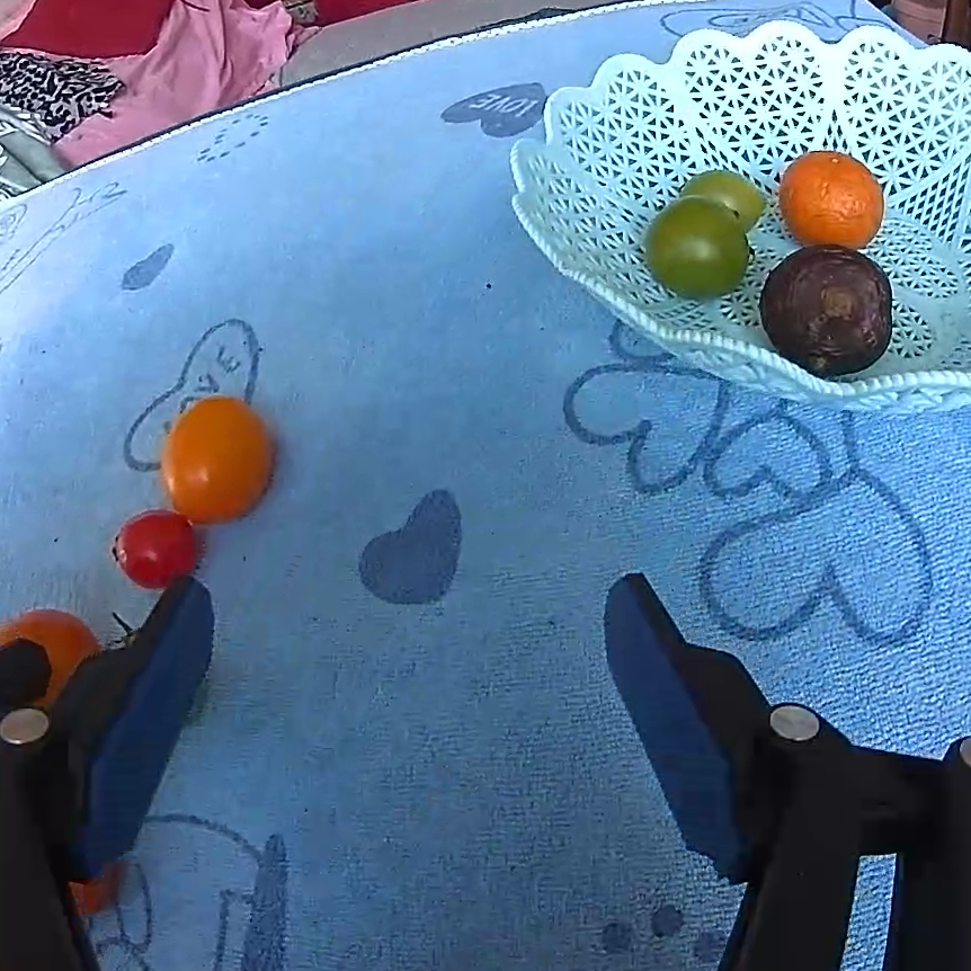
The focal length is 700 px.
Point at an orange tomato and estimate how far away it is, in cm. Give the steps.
Location: (219, 447)
Edge pixels: (217, 395), (217, 522)
Size in the image = 522 - 395 = 127 px
Physical size ≈ 4.2 cm
Depth = focal length × physical size / size in the image = 700 × 4.2 / 127 = 23.1 cm
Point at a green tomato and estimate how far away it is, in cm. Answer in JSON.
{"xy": [694, 249], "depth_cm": 20.2}
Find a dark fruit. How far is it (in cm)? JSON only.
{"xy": [826, 300], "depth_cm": 16.9}
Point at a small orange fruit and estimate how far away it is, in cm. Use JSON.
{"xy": [833, 203], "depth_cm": 19.0}
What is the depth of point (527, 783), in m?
0.146
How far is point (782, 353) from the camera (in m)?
0.182
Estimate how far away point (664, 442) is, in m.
0.194
